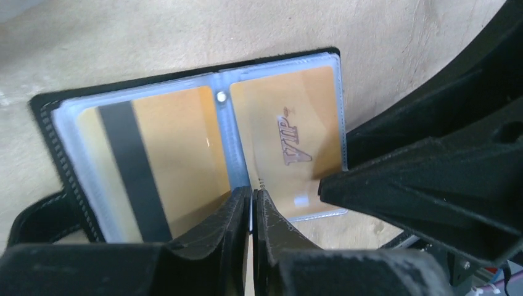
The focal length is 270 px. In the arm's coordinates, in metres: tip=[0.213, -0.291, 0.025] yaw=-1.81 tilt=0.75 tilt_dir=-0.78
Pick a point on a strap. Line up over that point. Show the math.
Strap: at (46, 221)
Spot straight below the gripper: (241, 185)
Offset right in the image ≈ -0.095 m
Offset up in the image ≈ 0.000 m
Image right, in the arm's axes = (cos(yaw), sin(yaw)) = (cos(-1.81), sin(-1.81)) = (-0.237, -0.972)
Image up, in the arm's axes = (-sin(yaw), cos(yaw)) = (0.972, -0.237)
Move = offset right * image right + offset up * image up = -0.095 * (-0.237, -0.972) + 0.000 * (0.972, -0.237) = (0.023, 0.092) m
Target = tip + move = (0.213, -0.291) + (0.023, 0.092) = (0.236, -0.199) m
Length of the move = sqrt(0.023^2 + 0.092^2) = 0.095 m
Lined up before the move (within 0.02 m)? 0.095 >= 0.02, so no
